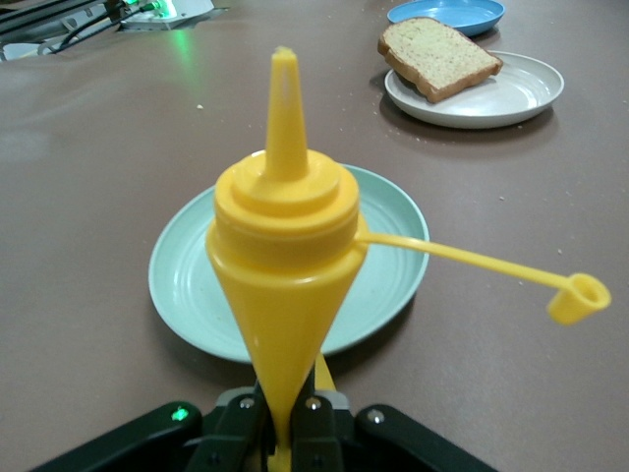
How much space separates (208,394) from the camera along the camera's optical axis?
0.22m

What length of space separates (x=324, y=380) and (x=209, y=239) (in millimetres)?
124

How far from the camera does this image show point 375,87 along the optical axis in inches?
20.43

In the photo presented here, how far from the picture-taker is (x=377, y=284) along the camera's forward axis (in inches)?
9.95

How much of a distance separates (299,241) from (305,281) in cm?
1.2

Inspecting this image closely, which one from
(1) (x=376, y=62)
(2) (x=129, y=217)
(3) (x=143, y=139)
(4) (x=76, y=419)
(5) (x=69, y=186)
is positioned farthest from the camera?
(1) (x=376, y=62)

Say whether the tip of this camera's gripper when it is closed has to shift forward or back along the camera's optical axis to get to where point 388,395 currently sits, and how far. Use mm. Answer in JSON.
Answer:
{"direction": "forward", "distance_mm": 44}

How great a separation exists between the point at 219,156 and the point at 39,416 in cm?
28.7

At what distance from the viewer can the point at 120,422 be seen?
21.1cm

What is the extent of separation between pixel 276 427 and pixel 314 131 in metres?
0.38

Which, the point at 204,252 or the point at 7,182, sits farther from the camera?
the point at 7,182

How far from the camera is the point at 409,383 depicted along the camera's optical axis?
212 mm

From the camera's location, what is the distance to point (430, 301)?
0.25 meters

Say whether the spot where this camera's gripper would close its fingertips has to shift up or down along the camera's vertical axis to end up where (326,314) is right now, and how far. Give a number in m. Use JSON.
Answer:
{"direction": "up", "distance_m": 0.038}

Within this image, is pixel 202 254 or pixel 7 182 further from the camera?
pixel 7 182

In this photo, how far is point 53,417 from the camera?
21.7cm

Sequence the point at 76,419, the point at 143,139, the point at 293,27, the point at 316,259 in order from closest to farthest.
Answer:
the point at 316,259 < the point at 76,419 < the point at 143,139 < the point at 293,27

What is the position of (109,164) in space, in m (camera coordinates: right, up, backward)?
(-0.238, 0.084, -0.434)

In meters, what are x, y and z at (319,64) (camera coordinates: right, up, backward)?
(0.005, 0.277, -0.604)

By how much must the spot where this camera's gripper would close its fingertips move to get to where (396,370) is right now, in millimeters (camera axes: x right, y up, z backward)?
(57, -17, -55)

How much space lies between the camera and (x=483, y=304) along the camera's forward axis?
0.809 feet

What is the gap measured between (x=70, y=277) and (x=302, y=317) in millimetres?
278

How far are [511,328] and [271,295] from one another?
191 mm

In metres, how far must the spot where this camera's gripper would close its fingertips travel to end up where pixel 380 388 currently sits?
0.07

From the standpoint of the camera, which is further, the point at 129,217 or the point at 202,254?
the point at 129,217

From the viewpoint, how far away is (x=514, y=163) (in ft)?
1.18

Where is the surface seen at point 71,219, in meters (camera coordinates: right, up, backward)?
(-0.237, 0.017, -0.363)
